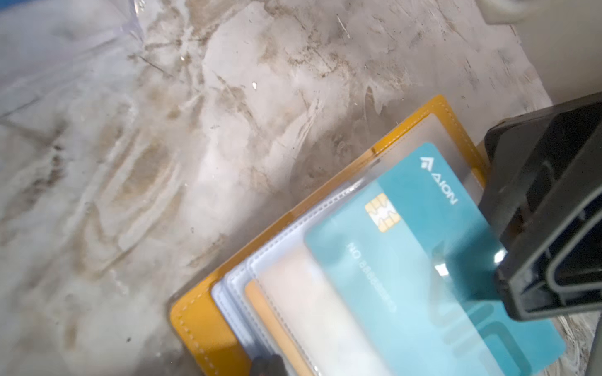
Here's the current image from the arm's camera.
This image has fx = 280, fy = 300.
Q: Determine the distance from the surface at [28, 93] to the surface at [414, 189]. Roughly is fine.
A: About 13 centimeters
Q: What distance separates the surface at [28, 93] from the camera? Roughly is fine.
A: About 8 centimeters
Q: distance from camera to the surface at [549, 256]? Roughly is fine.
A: About 9 centimeters
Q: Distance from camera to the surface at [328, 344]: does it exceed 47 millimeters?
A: Yes
